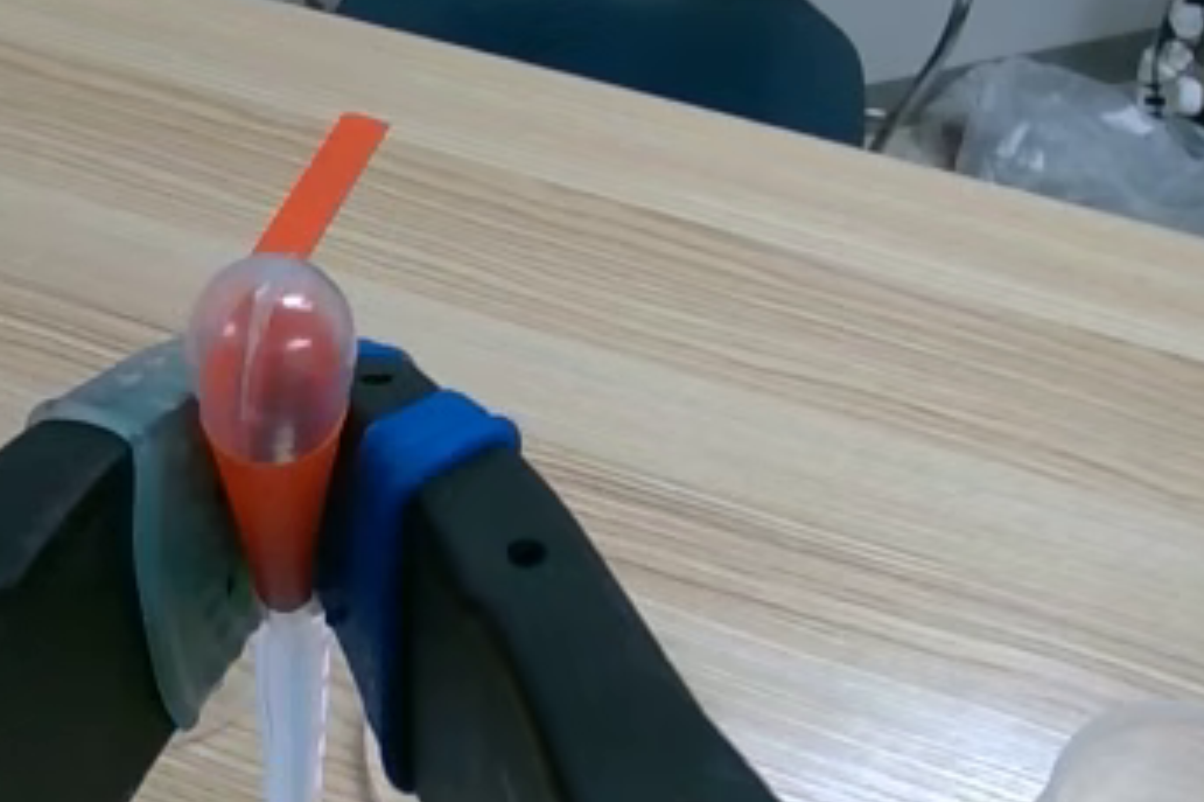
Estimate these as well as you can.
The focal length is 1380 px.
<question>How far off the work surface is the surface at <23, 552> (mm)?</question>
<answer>Approx. 269 mm.</answer>
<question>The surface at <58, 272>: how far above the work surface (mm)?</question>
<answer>Approx. 0 mm.</answer>
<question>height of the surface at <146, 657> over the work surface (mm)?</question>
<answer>Approx. 248 mm.</answer>
